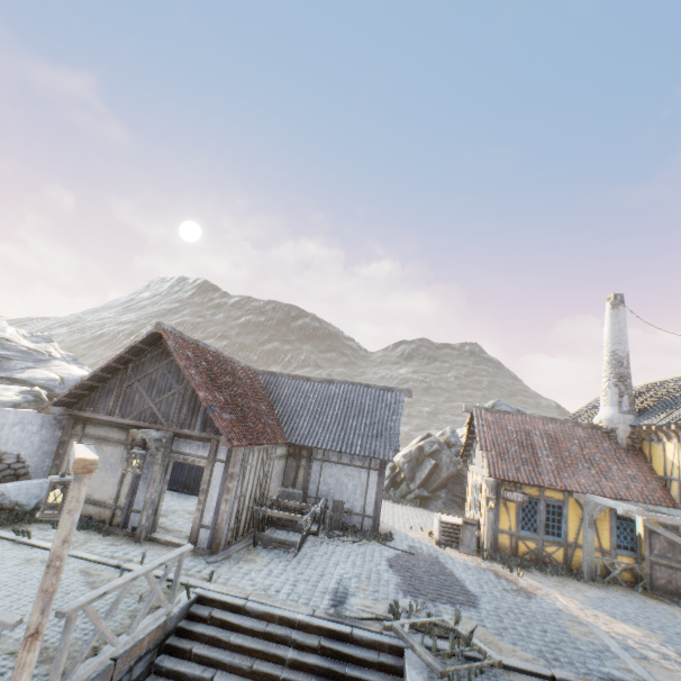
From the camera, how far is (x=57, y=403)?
1061cm

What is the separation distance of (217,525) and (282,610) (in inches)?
131

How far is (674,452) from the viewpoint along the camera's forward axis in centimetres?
1344

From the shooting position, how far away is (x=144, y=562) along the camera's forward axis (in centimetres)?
862

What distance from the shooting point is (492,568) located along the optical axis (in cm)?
1244

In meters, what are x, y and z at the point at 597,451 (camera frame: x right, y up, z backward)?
(10.84, -4.73, -15.17)

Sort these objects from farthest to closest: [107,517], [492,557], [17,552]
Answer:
[492,557] > [107,517] > [17,552]

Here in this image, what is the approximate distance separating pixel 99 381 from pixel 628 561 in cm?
1921

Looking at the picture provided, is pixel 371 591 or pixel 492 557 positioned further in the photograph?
pixel 492 557

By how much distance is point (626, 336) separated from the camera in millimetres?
16769

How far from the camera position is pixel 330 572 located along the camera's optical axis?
32.2ft

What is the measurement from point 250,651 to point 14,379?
787 inches

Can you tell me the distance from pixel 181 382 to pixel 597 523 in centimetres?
1570

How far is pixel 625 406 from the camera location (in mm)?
15781

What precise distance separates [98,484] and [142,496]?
148 centimetres

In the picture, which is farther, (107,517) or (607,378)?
(607,378)

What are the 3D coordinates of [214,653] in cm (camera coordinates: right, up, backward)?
(-236, -585, -661)

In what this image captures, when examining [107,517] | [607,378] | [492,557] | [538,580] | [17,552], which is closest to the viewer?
[17,552]

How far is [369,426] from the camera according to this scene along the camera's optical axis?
1518 cm

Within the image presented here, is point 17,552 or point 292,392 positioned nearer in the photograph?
point 17,552

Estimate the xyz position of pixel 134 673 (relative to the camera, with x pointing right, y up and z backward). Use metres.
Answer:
(-3.43, -5.57, -5.90)

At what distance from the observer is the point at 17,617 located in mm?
4125

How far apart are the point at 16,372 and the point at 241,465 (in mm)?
17849
